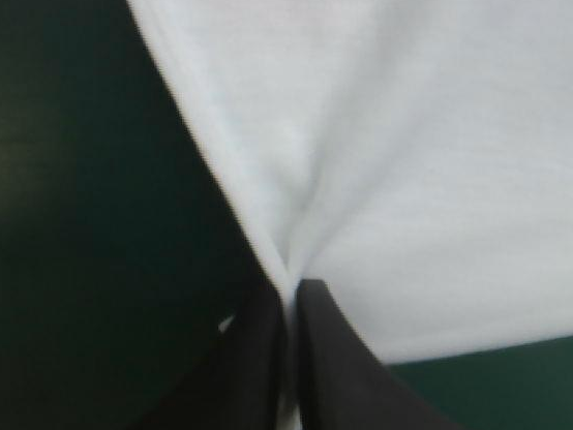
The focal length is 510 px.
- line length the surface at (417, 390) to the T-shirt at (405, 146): 7 cm.
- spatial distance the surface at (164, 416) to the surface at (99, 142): 6 cm.
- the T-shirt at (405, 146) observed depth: 12 cm.
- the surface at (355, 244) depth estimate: 13 cm.
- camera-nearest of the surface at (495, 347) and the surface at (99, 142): The surface at (99, 142).
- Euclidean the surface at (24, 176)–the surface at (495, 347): 12 cm.
